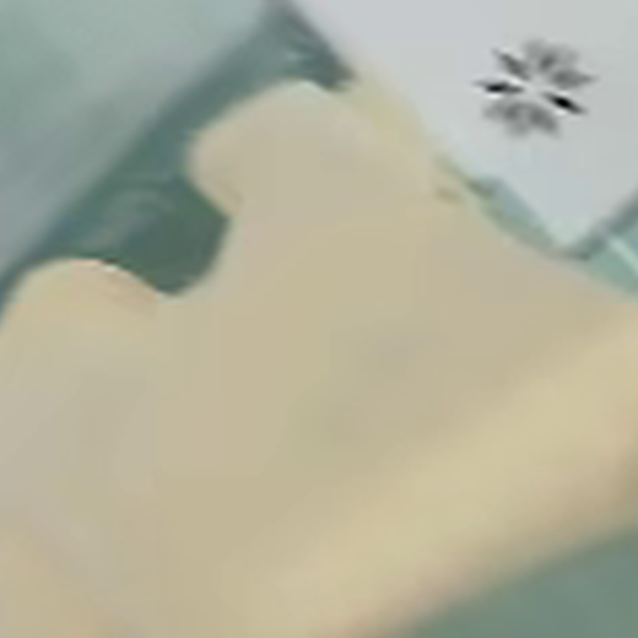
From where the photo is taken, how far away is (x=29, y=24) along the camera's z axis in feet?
1.72

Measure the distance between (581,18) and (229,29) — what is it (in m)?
0.13

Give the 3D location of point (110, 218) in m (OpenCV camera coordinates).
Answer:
(-0.086, -0.042, 0.515)

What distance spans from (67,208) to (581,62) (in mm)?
209

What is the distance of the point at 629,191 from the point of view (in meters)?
0.49

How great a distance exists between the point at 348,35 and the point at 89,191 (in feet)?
0.40

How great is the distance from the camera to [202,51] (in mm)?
514

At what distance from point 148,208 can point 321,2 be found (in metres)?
0.10

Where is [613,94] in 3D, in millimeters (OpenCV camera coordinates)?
(108, -82, 493)

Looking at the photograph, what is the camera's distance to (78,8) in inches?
20.51

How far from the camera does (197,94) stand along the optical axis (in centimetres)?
51.4

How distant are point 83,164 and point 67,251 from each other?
3.7cm

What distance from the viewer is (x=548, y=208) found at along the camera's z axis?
0.49m

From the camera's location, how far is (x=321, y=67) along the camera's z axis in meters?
0.50

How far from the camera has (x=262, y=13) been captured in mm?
511

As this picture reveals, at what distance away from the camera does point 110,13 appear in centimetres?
51.9

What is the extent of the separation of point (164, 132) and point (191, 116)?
1.3cm

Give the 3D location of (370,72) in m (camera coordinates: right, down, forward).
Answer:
(0.019, -0.095, 0.502)
